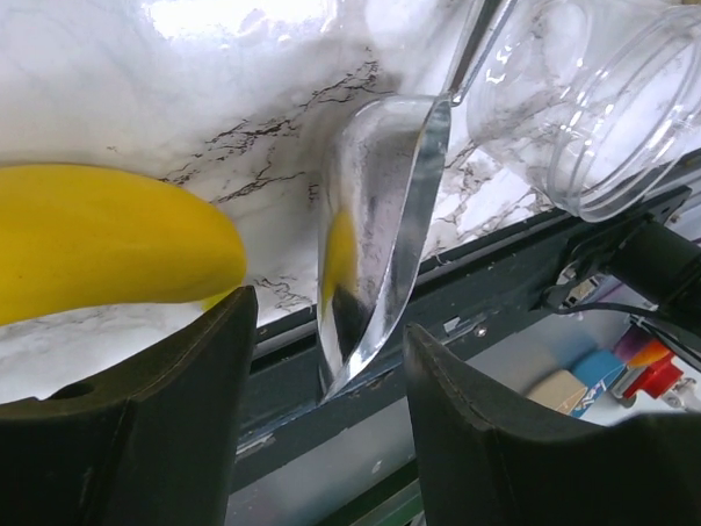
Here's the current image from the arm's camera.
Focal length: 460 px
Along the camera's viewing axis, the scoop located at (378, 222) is 0.128 m out.
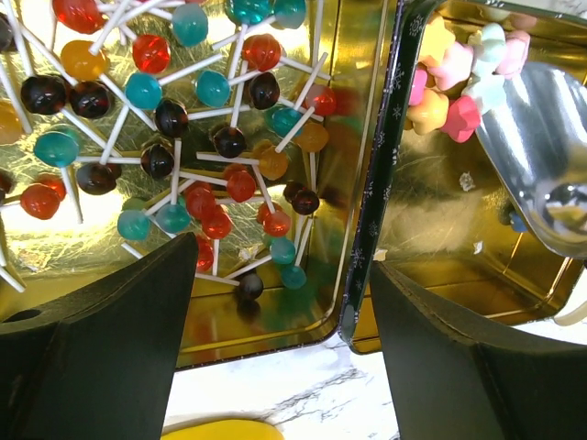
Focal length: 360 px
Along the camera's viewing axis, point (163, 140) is 0.164 m out.
